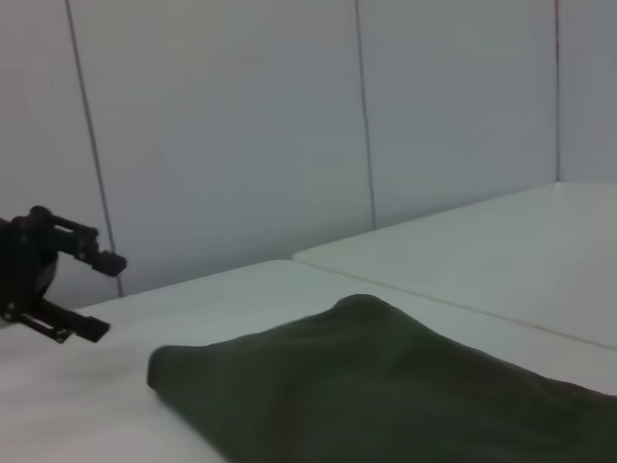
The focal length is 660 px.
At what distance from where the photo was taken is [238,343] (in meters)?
0.58

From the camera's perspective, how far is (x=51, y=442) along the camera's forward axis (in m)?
0.46

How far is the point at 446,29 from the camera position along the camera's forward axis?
1072mm

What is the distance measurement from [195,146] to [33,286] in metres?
0.41

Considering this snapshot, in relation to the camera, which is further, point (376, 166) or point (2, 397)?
point (376, 166)

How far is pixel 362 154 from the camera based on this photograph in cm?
103.1

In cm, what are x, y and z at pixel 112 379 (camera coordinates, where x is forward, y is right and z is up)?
(56.1, -16.4, -12.4)

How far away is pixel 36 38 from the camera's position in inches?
31.23

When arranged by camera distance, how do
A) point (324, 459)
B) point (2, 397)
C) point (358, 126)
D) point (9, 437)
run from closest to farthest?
point (324, 459) → point (9, 437) → point (2, 397) → point (358, 126)

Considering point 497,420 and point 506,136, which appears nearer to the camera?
point 497,420

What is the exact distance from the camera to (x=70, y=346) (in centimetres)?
65.4

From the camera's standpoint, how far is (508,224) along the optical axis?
37.87 inches

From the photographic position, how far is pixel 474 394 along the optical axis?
45.4 cm

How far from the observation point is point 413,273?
2.519ft

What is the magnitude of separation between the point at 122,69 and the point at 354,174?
37.3 cm

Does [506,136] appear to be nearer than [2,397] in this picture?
No

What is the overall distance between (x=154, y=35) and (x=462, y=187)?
0.57 metres

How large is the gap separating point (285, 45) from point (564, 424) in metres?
0.69

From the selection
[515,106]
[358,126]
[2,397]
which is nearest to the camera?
[2,397]

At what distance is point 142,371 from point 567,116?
93.4 centimetres

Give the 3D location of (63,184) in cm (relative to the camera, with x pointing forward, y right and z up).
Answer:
(82.8, -30.2, 5.7)

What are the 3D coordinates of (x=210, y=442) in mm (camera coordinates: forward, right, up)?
(435, -64, -138)

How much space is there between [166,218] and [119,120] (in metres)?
0.14
